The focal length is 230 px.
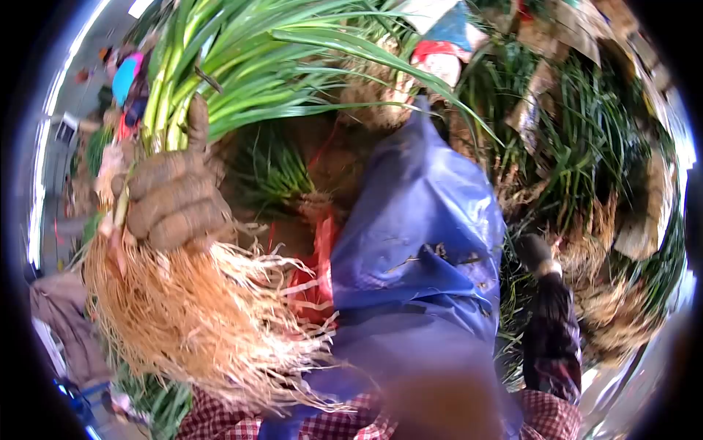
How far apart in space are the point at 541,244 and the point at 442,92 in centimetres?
38.2

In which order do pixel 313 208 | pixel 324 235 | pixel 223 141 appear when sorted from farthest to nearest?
pixel 223 141 > pixel 313 208 > pixel 324 235

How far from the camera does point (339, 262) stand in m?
0.331

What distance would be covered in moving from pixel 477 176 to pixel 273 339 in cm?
33.8

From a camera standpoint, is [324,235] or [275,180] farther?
[275,180]

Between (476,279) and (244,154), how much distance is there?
85.5 centimetres

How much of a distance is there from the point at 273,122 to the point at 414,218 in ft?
2.362

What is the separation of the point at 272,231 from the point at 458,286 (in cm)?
71.7

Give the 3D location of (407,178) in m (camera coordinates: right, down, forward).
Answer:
(0.057, -0.050, 0.262)

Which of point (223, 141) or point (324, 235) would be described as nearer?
point (324, 235)

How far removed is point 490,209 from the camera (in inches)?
13.27

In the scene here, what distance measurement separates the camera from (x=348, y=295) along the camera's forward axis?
340mm

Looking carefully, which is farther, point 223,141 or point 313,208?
point 223,141

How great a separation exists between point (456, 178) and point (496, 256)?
7.65 inches

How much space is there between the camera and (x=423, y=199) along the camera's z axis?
0.276 meters

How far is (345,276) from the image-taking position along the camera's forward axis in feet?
1.111

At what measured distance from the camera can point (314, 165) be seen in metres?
0.792

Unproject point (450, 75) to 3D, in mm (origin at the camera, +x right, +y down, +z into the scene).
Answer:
(236, -378, 462)

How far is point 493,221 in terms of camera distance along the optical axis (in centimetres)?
34.4

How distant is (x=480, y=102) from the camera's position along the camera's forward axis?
458 millimetres

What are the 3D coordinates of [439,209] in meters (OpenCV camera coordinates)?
(0.107, -0.015, 0.288)

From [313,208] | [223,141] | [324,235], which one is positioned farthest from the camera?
[223,141]

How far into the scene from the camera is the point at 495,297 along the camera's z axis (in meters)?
0.332
